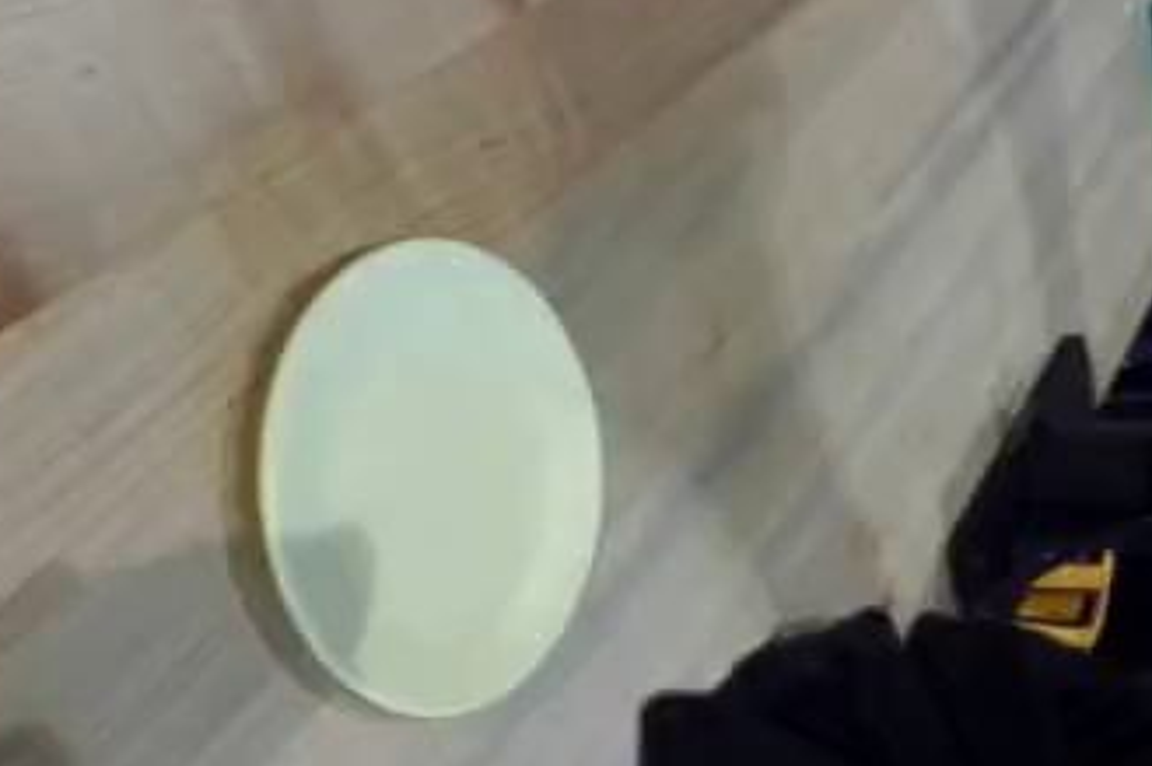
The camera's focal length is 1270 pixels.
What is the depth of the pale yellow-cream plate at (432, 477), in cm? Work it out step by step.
Real size ≈ 11.5 cm
Edge pixels: (428, 239), (428, 718)
Size in pixels = 718 − 239 = 479 px
Distance = focal length × real size / size in pixels = 1270 × 11.5 / 479 = 30.5 cm
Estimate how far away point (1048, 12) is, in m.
0.66
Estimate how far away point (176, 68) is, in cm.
25.6
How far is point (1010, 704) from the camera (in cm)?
16.6
